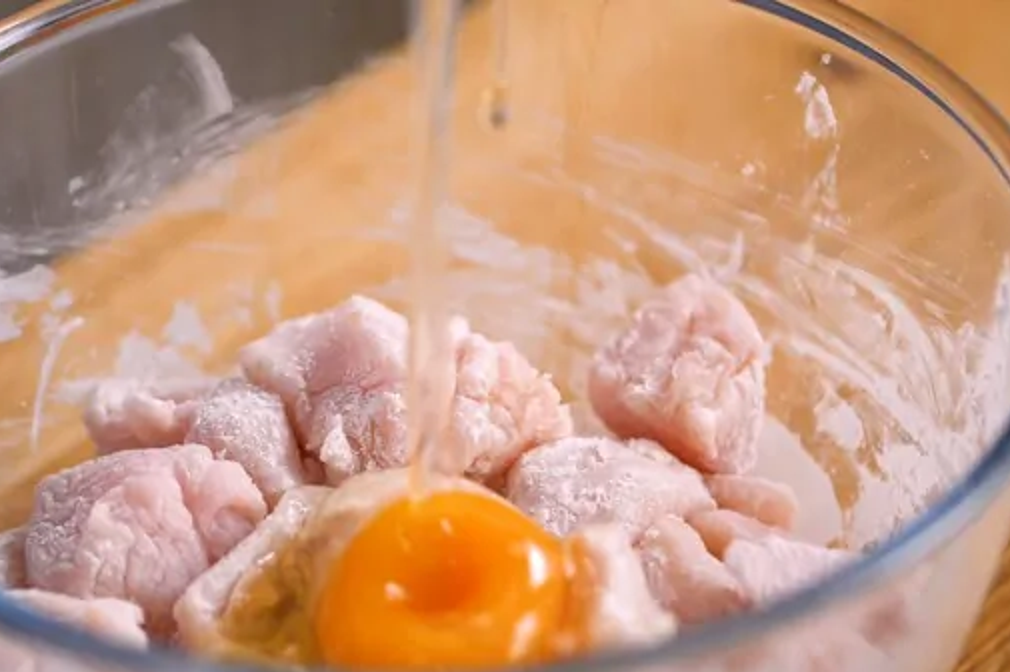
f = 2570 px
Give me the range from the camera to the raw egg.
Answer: 39.1 cm
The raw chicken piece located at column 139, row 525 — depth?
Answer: 43.2 cm
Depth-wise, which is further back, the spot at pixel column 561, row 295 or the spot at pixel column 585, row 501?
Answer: The spot at pixel column 561, row 295
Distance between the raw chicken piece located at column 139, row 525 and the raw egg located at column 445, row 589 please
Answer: 6.6 cm
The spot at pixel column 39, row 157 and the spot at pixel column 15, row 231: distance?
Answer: 1.5 cm
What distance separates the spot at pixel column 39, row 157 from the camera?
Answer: 48.3 cm
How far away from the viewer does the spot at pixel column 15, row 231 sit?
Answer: 48.5 cm
